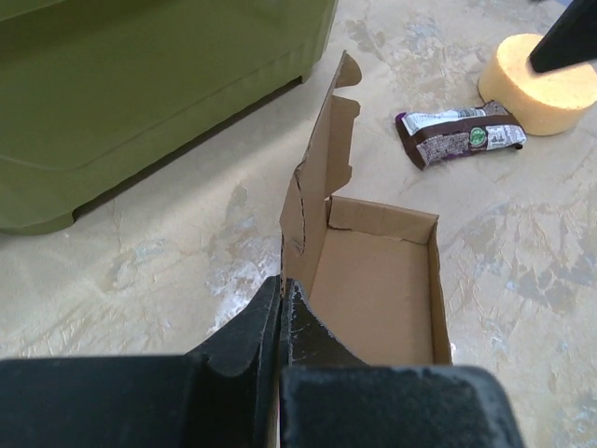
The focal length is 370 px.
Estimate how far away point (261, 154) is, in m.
0.313
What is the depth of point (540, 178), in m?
0.341
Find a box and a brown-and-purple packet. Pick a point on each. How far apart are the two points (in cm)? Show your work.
Box: pixel (364, 259), depth ~ 26.9 cm
Brown-and-purple packet: pixel (469, 131), depth ~ 32.6 cm
Offset in the image plane ~ 15.2 cm
Depth offset = 32.6 - 26.9 = 5.7 cm
Total distance = sqrt(offset in the image plane**2 + depth offset**2) = sqrt(15.2**2 + 5.7**2) = 16.2 cm
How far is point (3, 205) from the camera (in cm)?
20.7
